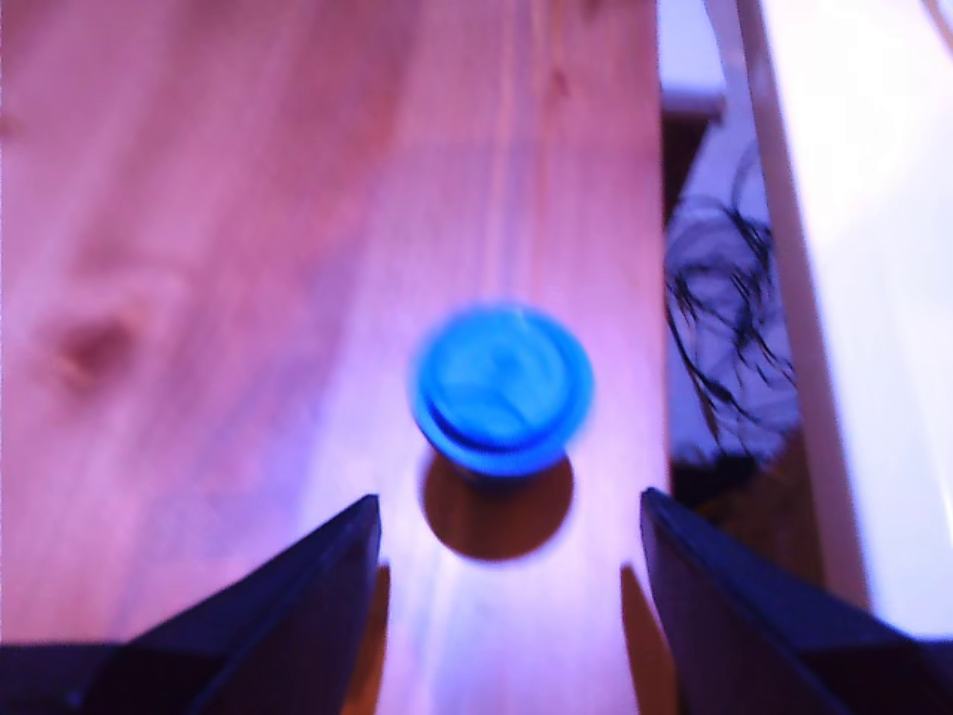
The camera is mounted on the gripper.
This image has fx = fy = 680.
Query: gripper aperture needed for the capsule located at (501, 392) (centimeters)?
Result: 3.4
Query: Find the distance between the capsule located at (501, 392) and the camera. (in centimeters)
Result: 12.7
